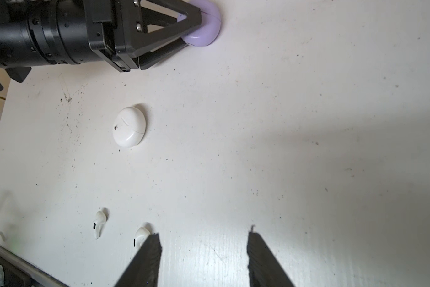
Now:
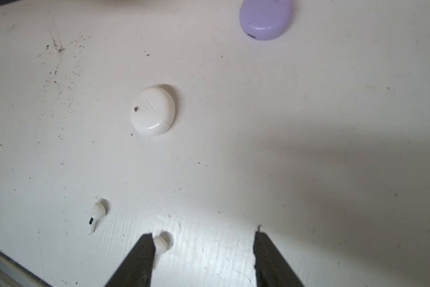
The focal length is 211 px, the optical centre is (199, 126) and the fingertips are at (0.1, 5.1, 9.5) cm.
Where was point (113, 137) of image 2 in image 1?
[106, 155]
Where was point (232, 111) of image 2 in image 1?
[186, 110]
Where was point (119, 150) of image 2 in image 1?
[111, 165]
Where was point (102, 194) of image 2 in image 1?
[103, 204]
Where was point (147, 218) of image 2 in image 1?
[135, 215]
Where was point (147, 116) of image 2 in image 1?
[123, 131]
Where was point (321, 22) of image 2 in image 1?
[243, 18]
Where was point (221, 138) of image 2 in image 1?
[181, 135]
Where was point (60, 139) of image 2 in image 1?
[73, 168]
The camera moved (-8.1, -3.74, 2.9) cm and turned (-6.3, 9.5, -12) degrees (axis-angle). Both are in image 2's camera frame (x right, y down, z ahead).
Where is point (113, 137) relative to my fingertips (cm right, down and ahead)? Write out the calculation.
Match in image 1: (106, 155)
Lens distortion: small
Corrected for the turn = (106, 155) rotated by (6.3, -9.5, 12) degrees = (59, 108)
Disparity in x = 59 - 113 = -54 px
Pixels from centre = 59 - 199 = -140 px
Depth = (focal length * move right - pixels from centre * move ahead) / disparity = (211 * (-8.1) - (-140) * 2.9) / (-54) = (-1709.1 - (-406)) / (-54) = -1303.1 / (-54) = 24.1 cm
Right of the camera ~ -9.9 cm
Down from the camera ~ 1.1 cm
From the fingertips = (right, down, depth) - fingertips = (-9.9, 1.1, 24.1) - (0.1, 5.1, 9.5) = (-10.0, -4.0, 14.6) cm
If I closed now, would that point be between the fingertips? no
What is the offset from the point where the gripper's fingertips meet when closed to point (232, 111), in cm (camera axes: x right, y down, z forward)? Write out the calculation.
Match in image 1: (186, 110)
Lens distortion: small
Corrected for the turn = (186, 110) rotated by (6.3, -9.5, 12) degrees = (156, 80)
Disparity in x = 156 - 232 = -76 px
Pixels from centre = 156 - 199 = -43 px
Depth = (focal length * move right - pixels from centre * move ahead) / disparity = (211 * (-8.1) - (-43) * 2.9) / (-76) = (-1709.1 - (-124.7)) / (-76) = -1584.4 / (-76) = 20.8 cm
Right of the camera = (x - centre x) * depth / focal length = (232 - 199) * 20.8 / 211 = 3.3 cm
Down from the camera = (y - centre y) * depth / focal length = (111 - 126) * 20.8 / 211 = -1.5 cm
From the fingertips = (right, down, depth) - fingertips = (3.3, -1.5, 20.8) - (0.1, 5.1, 9.5) = (3.2, -6.6, 11.3) cm
If I closed now, would that point be between the fingertips? no
